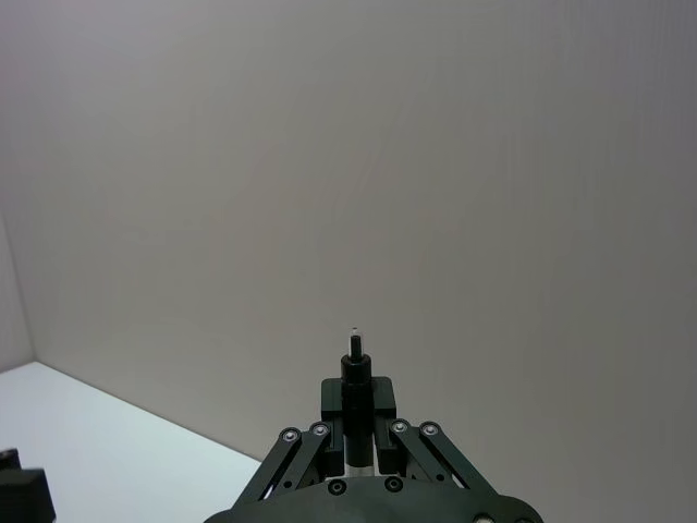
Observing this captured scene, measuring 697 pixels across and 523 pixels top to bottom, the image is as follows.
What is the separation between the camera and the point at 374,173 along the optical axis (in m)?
0.315

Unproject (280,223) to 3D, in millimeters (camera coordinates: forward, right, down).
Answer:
(378, -57, -33)

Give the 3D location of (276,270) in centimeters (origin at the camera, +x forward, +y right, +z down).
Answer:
(39.7, -6.4, 0.8)

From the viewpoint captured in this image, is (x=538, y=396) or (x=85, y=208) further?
(x=85, y=208)

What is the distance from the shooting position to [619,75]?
0.220m

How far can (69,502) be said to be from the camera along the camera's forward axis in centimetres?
43.5

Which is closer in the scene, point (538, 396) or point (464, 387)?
point (538, 396)

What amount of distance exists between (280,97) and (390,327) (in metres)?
0.204

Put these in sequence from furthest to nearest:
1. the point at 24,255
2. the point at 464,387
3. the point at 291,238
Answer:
the point at 24,255, the point at 291,238, the point at 464,387

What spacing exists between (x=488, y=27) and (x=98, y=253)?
0.527 m

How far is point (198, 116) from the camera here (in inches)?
15.55

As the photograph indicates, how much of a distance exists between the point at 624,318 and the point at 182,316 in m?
0.431

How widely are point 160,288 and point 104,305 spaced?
0.474 ft

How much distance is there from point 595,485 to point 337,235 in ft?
0.832

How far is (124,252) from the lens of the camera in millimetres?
521

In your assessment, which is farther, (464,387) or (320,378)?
(320,378)

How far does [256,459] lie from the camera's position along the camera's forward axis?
49.0 centimetres

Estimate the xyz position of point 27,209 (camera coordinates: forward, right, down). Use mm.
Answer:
(640, -479, -79)

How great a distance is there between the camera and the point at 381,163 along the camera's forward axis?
310 mm

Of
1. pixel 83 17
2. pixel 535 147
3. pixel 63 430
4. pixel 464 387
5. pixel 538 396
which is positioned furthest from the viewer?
pixel 63 430

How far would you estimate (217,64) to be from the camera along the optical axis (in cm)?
36.8

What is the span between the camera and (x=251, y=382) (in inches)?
18.15

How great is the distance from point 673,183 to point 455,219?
0.119m
